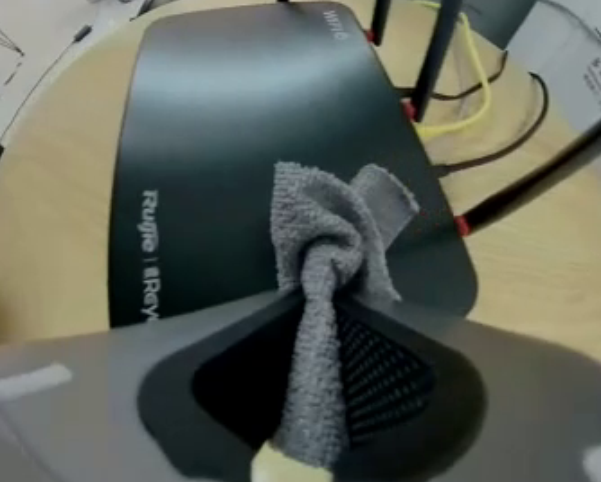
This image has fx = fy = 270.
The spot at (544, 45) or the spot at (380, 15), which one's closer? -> spot at (380, 15)
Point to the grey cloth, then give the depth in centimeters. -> (335, 227), 11.0 cm
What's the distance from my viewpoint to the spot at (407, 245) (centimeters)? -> 12.1
